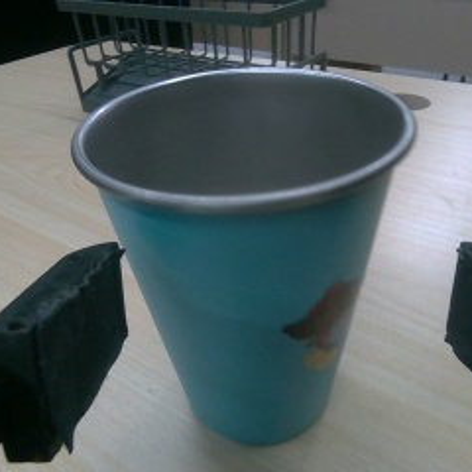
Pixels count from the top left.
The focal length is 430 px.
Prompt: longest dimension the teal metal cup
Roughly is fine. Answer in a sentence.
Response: At its longest, the teal metal cup measures roughly 4 inches.

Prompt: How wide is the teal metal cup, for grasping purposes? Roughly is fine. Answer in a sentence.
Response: For the teal metal cup, the width is 3 inches.

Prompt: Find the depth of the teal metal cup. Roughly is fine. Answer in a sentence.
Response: The teal metal cup lies at roughly 3 inches from the camera.

